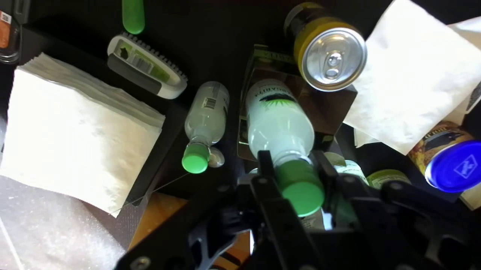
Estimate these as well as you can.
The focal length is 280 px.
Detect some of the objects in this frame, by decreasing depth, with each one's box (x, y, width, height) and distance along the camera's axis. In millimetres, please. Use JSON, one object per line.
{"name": "jar with blue lid", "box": [408, 121, 73, 72], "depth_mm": 389}
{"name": "white paper napkin", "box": [345, 0, 136, 154], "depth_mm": 377}
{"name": "clear plastic container", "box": [0, 11, 20, 53], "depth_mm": 363}
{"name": "white paper napkin", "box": [0, 56, 165, 160], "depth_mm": 351}
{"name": "white green brush", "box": [107, 33, 81, 66], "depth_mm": 345}
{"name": "clear plastic container", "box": [182, 81, 47, 93], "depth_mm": 312}
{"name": "brown cardboard box", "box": [237, 45, 120, 116], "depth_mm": 298}
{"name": "green plastic object", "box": [122, 0, 23, 34], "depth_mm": 273}
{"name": "green plastic object", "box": [182, 143, 28, 31], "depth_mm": 269}
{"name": "yellow beverage can", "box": [284, 2, 83, 90], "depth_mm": 231}
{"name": "clear plastic container", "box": [246, 79, 78, 137], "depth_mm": 194}
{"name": "green plastic object", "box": [275, 160, 50, 57], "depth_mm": 137}

